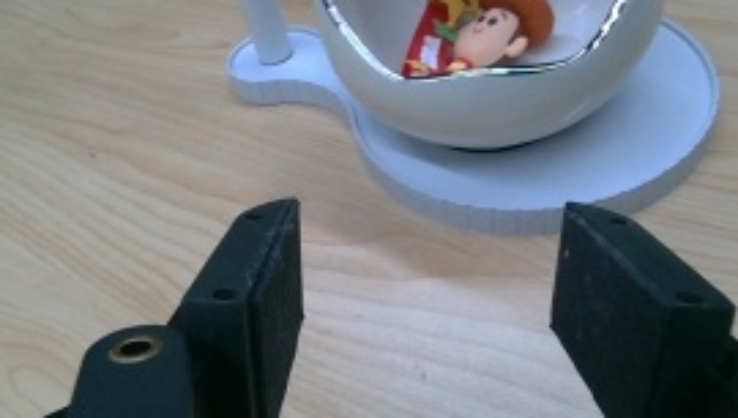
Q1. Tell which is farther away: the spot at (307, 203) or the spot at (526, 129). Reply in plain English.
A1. Of the spot at (307, 203) and the spot at (526, 129), the one with the larger depth is the spot at (307, 203).

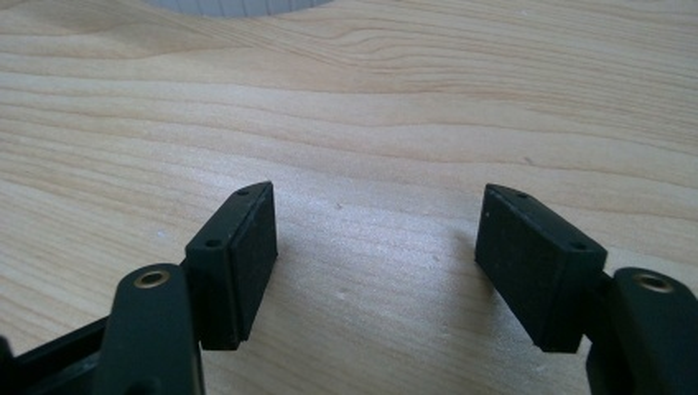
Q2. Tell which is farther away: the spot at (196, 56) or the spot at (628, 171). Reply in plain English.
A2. Of the spot at (196, 56) and the spot at (628, 171), the one with the larger depth is the spot at (196, 56).

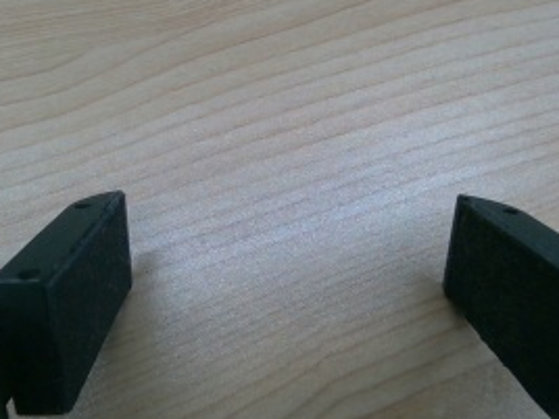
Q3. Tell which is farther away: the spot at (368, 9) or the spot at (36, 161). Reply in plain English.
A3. Of the spot at (368, 9) and the spot at (36, 161), the one with the larger depth is the spot at (368, 9).

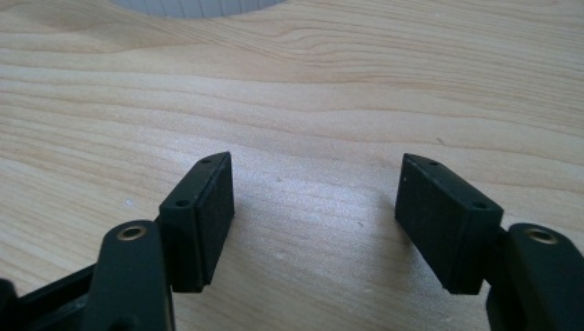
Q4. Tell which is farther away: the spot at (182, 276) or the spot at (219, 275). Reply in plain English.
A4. Of the spot at (182, 276) and the spot at (219, 275), the one with the larger depth is the spot at (219, 275).

